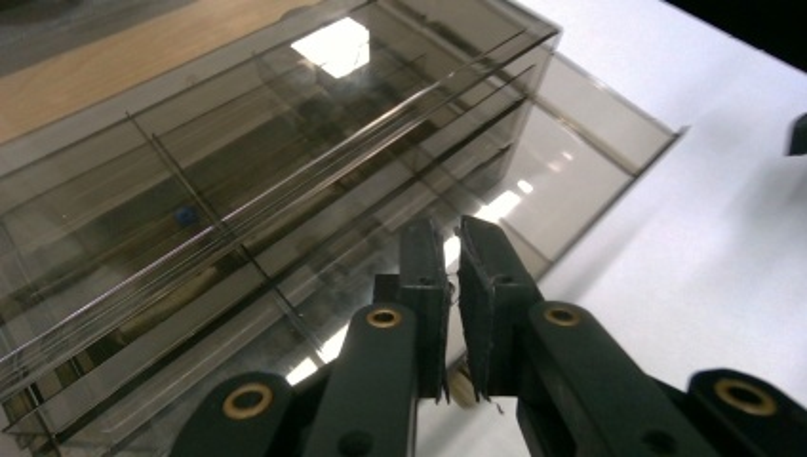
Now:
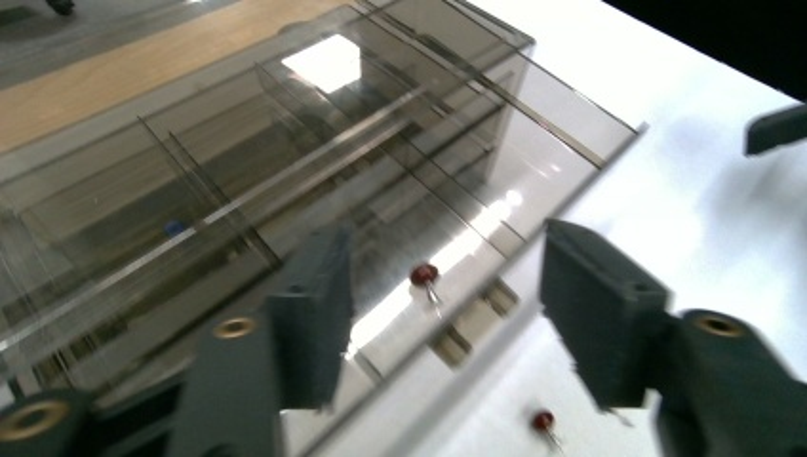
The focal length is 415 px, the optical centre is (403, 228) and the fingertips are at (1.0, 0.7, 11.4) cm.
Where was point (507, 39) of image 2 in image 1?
[530, 28]
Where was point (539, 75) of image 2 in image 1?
[563, 67]
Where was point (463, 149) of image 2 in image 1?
[479, 147]
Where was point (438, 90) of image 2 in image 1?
[454, 85]
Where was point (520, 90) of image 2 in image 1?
[541, 83]
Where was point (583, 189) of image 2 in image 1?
[616, 199]
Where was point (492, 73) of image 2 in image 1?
[511, 65]
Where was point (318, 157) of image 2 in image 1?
[320, 161]
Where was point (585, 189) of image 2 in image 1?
[618, 199]
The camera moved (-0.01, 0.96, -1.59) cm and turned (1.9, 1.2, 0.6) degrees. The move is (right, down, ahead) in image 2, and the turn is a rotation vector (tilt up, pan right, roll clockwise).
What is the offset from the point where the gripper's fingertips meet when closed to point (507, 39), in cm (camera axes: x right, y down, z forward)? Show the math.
Same point in image 1: (530, 28)
Lens distortion: small
Without the rotation = (530, 28) rotated by (-1.9, -1.2, -0.6) degrees = (517, 45)
Parallax in x = 517 - 507 = 10 px
Pixels from centre = 517 - 403 = 114 px
Depth = (focal length · move right - pixels from centre · move ahead) / parallax = (415 · (-0.01) - 114 · (-1.59)) / 10 = (-4.15 - (-181.26)) / 10 = 177.11 / 10 = 17.7 cm
Right of the camera = (x - centre x) · depth / focal length = (507 - 403) · 17.7 / 415 = 4.4 cm
Down from the camera = (y - centre y) · depth / focal length = (39 - 228) · 17.7 / 415 = -8.1 cm
Offset = (right, down, depth) - fingertips = (4.4, -8.1, 17.7) - (1.0, 0.7, 11.4) = (3.4, -8.8, 6.3) cm
Is that point where the fingertips would close? no
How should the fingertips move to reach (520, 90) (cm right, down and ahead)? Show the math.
Same point in image 1: (541, 83)
Lens distortion: small
Without the rotation = (541, 83) rotated by (-1.9, -1.2, -0.6) degrees = (529, 98)
Parallax in x = 529 - 520 = 9 px, too small to triangulate
Estimated depth ≈ 20.5 cm
Right of the camera = (x - centre x) · depth / focal length = (520 - 403) · 20.5 / 415 = 5.8 cm
Down from the camera = (y - centre y) · depth / focal length = (90 - 228) · 20.5 / 415 = -6.8 cm
Offset = (right, down, depth) - fingertips = (5.8, -6.8, 20.5) - (1.0, 0.7, 11.4) = (4.8, -7.5, 9.1) cm
Is that point where the fingertips would close? no
